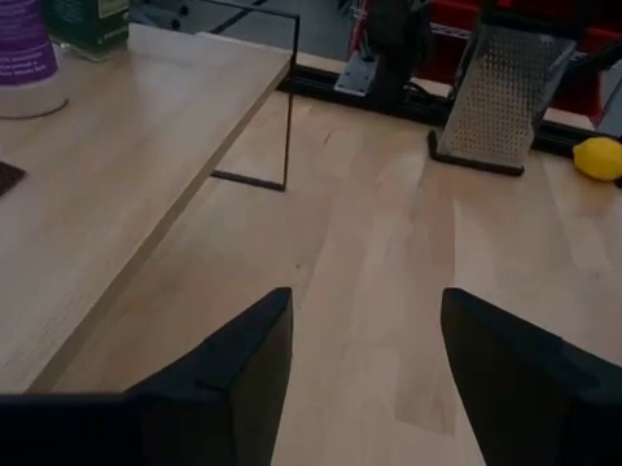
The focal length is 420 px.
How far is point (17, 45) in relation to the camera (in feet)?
0.755

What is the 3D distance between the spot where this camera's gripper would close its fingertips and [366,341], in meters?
0.240

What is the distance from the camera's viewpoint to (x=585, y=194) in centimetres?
54.6

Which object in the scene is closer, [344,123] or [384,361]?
[384,361]

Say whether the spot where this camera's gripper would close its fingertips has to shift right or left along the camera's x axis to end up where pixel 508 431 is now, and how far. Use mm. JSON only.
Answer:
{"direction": "right", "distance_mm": 20}

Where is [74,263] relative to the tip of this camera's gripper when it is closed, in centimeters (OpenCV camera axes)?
(-11.2, -0.8, 6.6)

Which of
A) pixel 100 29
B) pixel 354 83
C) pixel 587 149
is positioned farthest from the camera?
pixel 354 83

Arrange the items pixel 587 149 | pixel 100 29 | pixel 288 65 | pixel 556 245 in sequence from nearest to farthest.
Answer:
pixel 100 29 → pixel 288 65 → pixel 556 245 → pixel 587 149

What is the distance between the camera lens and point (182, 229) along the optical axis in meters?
0.410

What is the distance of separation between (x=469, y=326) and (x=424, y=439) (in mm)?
234

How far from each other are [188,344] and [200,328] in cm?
1.6

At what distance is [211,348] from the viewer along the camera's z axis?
0.072 meters

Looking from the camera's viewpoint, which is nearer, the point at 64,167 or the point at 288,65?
the point at 64,167

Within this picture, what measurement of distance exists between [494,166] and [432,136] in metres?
0.102

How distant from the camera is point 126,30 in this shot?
312 millimetres

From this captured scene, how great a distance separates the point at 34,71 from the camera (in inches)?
9.54

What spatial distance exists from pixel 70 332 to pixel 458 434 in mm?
255

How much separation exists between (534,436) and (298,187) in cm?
43.0

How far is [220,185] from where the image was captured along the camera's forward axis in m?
0.469

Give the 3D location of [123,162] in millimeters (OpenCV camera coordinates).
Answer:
(-101, -38, 232)

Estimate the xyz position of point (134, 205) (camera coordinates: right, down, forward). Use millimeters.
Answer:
(-85, -13, 206)

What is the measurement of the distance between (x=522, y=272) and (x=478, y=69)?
242mm

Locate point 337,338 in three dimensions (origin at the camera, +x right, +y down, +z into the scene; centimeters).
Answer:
(2.2, 8.5, 33.6)

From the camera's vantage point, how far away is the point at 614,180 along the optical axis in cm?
58.0

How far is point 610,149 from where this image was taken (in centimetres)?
55.8

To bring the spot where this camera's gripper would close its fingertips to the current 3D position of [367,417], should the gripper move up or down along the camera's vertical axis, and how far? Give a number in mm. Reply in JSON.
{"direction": "down", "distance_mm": 109}

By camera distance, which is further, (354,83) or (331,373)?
(354,83)
